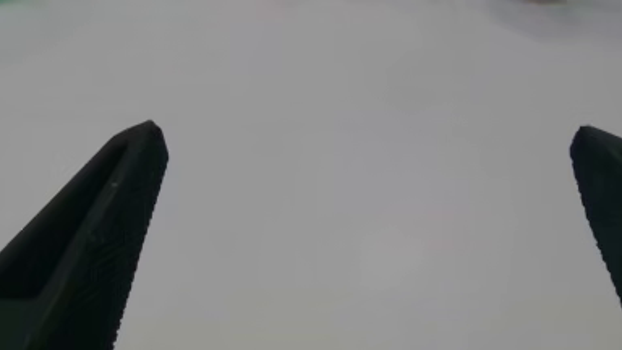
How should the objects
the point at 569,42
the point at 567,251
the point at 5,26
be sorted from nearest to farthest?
1. the point at 567,251
2. the point at 5,26
3. the point at 569,42

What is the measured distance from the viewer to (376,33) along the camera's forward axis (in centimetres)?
42.9

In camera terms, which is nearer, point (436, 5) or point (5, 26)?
point (5, 26)

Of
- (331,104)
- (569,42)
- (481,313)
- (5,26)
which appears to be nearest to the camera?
(481,313)

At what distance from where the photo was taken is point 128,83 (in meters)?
0.365

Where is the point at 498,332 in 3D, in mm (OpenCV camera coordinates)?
(90, 75, 249)

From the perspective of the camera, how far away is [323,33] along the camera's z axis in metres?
0.424

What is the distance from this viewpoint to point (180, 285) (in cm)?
25.8

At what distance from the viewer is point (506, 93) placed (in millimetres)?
382

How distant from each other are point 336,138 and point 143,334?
0.164 metres

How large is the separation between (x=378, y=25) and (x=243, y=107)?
0.156 m

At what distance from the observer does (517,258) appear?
0.917 ft

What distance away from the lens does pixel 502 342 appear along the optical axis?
0.245 metres

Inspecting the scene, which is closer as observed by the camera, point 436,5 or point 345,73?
point 345,73

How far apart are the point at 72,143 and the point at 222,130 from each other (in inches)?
3.53

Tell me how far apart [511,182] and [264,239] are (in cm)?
15.5

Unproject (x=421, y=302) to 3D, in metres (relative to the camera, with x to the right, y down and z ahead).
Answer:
(0.055, 0.062, 0.258)

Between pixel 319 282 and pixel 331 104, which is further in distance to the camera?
pixel 331 104

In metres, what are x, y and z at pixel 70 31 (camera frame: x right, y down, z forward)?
(-0.184, -0.110, 0.405)

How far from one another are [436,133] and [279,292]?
0.157 meters

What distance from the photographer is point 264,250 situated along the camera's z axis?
27.5 centimetres

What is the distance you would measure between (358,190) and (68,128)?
183mm

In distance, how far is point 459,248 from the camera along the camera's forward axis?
0.282m
